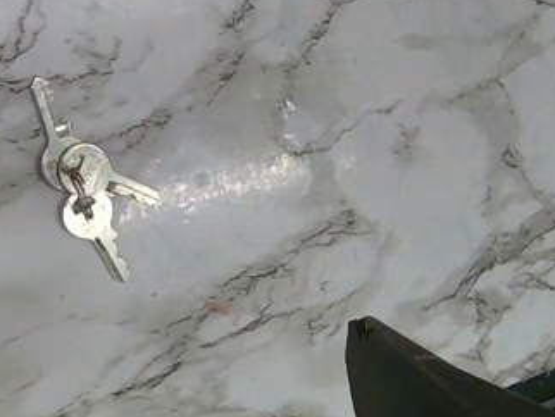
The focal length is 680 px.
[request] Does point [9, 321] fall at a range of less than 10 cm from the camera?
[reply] No.
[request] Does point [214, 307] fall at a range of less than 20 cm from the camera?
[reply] No.
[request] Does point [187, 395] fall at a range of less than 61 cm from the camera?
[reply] Yes.
